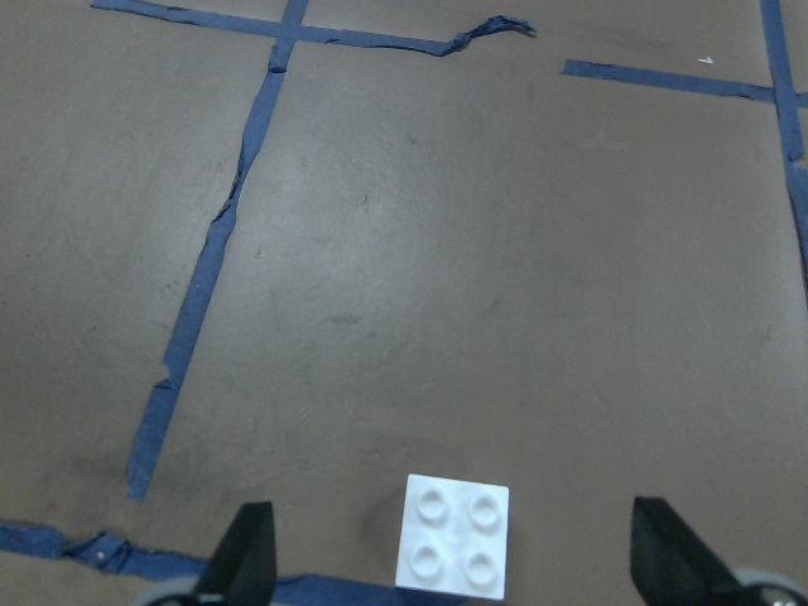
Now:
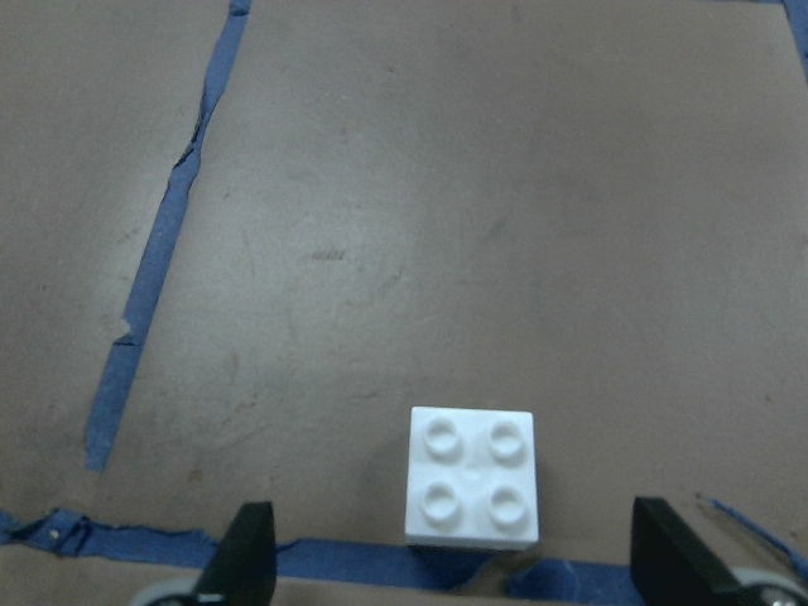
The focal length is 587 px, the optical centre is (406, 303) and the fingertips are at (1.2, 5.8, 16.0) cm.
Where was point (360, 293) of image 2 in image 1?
[370, 357]
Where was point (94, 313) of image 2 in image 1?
[137, 357]
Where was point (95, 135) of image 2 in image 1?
[141, 184]
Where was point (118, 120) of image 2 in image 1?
[162, 171]
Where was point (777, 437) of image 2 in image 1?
[714, 517]
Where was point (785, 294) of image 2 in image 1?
[739, 387]
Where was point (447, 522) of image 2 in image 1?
[431, 579]
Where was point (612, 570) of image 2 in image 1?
out of view
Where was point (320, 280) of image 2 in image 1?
[336, 342]
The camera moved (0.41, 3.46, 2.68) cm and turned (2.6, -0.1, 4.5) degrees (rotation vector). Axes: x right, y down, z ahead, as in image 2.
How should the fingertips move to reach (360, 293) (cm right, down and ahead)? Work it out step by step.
In image 1: (370, 357)
Lens distortion: small
Corrected for the turn = (370, 357) rotated by (-2.6, 0.1, -4.5) degrees = (376, 387)
Shift in y = 387 − 293 = 94 px
Pixels from centre = 387 − 303 = 84 px
Depth = (focal length × move down − pixels from centre × move ahead) / shift = (587 × 3.46 − 84 × 2.68) / 94 = (2031.02 − 225.12) / 94 = 1805.9 / 94 = 19.2 cm
Right of the camera = (x − centre x) × depth / focal length = (360 − 406) × 19.2 / 587 = -1.5 cm
Down from the camera = (y − centre y) × depth / focal length = (293 − 303) × 19.2 / 587 = -0.3 cm
From the fingertips = (right, down, depth) − fingertips = (-1.5, -0.3, 19.2) − (1.2, 5.8, 16.0) = (-2.7, -6.1, 3.2) cm
Between the fingers? no
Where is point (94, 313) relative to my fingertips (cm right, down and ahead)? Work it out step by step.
In image 1: (137, 357)
Lens distortion: small
Corrected for the turn = (137, 357) rotated by (-2.6, 0.1, -4.5) degrees = (143, 405)
Shift in y = 405 − 313 = 92 px
Pixels from centre = 405 − 303 = 102 px
Depth = (focal length × move down − pixels from centre × move ahead) / shift = (587 × 3.46 − 102 × 2.68) / 92 = (2031.02 − 273.36) / 92 = 1757.66 / 92 = 19.1 cm
Right of the camera = (x − centre x) × depth / focal length = (94 − 406) × 19.1 / 587 = -10.2 cm
Down from the camera = (y − centre y) × depth / focal length = (313 − 303) × 19.1 / 587 = 0.3 cm
From the fingertips = (right, down, depth) − fingertips = (-10.2, 0.3, 19.1) − (1.2, 5.8, 16.0) = (-11.4, -5.5, 3.1) cm
Between the fingers? no
